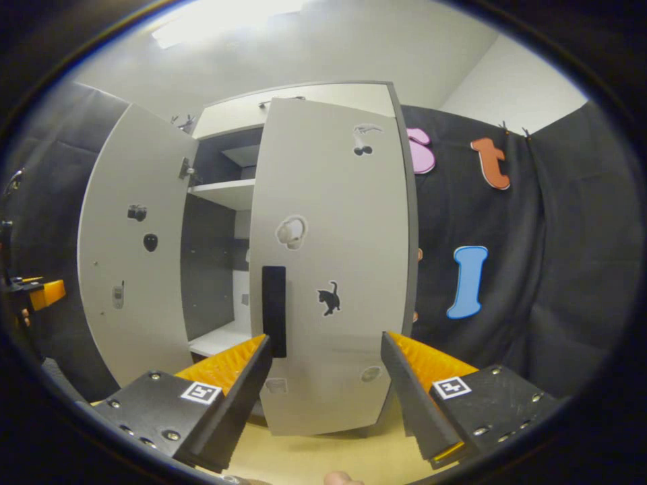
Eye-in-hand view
> What distance separates the spot at pixel (461, 119) from the camera? Answer in metres. Answer in JSON.
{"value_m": 0.670}
> What's the 3D distance the spot at pixel (496, 222) to the spot at pixel (377, 320)? Answer in metres. Answer in JSON.
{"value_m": 0.689}
> Tell me which of the spot at pixel (195, 301) and the spot at pixel (399, 195) is more distant from the lens. Answer in JSON.
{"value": "spot at pixel (195, 301)"}
> I'd like the distance from the camera to the spot at pixel (496, 222). Answer in metres. Answer in JSON.
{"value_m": 0.636}
